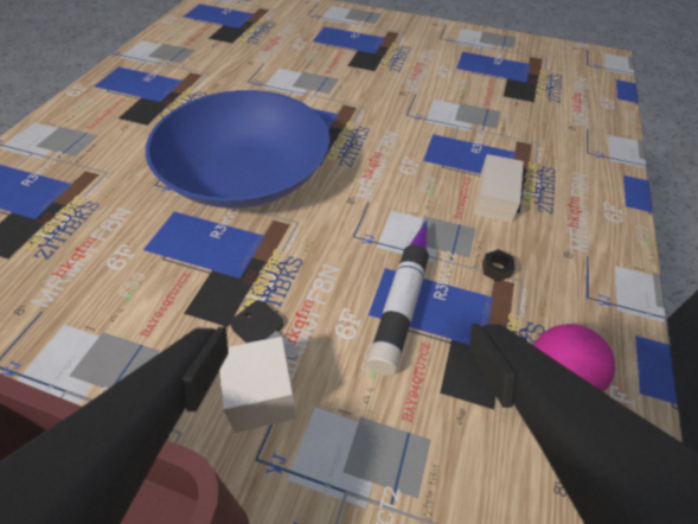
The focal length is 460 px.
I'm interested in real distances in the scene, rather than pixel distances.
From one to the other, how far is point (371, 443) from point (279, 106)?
0.936ft

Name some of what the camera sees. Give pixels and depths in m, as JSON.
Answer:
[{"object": "ball", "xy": [580, 352], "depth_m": 0.235}, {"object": "bowl", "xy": [237, 148], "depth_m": 0.394}, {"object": "nut", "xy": [501, 261], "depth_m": 0.322}, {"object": "marker", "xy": [399, 306], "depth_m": 0.278}, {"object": "key", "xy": [261, 326], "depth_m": 0.284}, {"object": "block", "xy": [256, 385], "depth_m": 0.227}]

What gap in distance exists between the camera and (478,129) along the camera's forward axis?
428 millimetres

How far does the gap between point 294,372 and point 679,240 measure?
4.293ft

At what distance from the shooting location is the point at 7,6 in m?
1.958

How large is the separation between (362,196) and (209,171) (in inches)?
4.97

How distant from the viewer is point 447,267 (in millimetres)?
322

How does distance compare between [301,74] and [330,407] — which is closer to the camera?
[330,407]

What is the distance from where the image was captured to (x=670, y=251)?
1177 mm

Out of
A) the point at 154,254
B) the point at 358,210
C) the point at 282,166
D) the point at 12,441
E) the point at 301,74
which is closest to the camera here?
the point at 12,441

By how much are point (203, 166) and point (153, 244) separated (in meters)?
0.085

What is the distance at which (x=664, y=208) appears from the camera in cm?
128.2

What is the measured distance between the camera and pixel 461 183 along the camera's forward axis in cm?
38.0

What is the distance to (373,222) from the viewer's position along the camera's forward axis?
348 mm

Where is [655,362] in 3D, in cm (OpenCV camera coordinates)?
(18.9, 6.2, 27.9)

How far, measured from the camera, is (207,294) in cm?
30.2

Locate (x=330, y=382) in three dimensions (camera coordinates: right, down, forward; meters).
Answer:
(-0.011, 0.070, 0.265)

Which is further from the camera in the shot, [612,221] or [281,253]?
[612,221]
